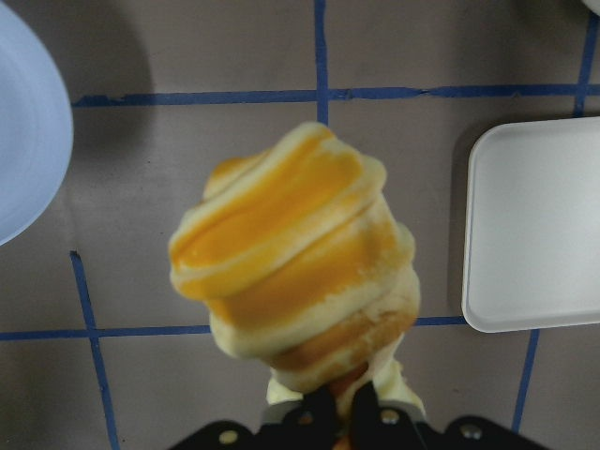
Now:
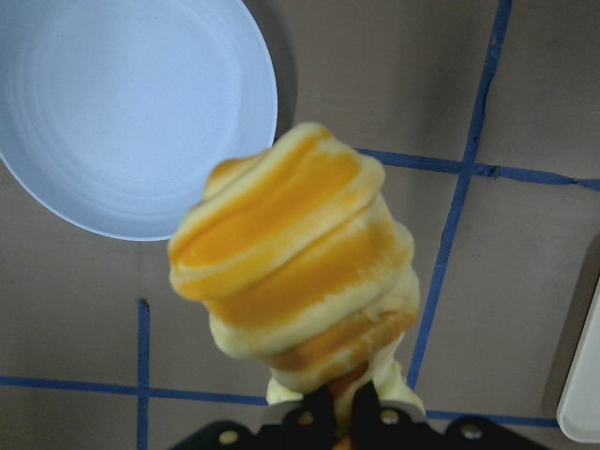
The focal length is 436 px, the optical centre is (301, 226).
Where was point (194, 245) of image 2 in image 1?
moved
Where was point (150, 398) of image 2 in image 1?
[100, 338]
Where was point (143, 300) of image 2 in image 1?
[74, 252]
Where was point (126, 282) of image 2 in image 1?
[56, 238]
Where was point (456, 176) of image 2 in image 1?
[315, 103]
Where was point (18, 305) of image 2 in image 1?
out of view
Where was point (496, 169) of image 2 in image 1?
[348, 91]
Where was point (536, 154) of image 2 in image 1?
[382, 72]
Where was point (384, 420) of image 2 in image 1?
on the gripper
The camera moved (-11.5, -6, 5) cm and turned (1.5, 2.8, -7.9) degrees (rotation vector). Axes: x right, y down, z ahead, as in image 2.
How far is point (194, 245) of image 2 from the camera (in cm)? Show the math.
Same point in image 1: it moved, so can't triangulate
Depth ≈ 11.7 cm
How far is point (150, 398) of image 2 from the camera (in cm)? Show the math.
Same point in image 1: (100, 338)
Lens distortion: small
Corrected for the turn = (100, 338) rotated by (-1.5, -2.8, 7.9) degrees = (57, 322)
Disparity in x = 57 − 150 = -93 px
Pixels from centre = 57 − 301 = -244 px
Depth = (focal length × move right − pixels from centre × move ahead) ÷ disparity = (436 × (-11.5) − (-244) × 5) ÷ (-93) = (-5014 − (-1220)) ÷ (-93) = -3794 ÷ (-93) = 40.8 cm
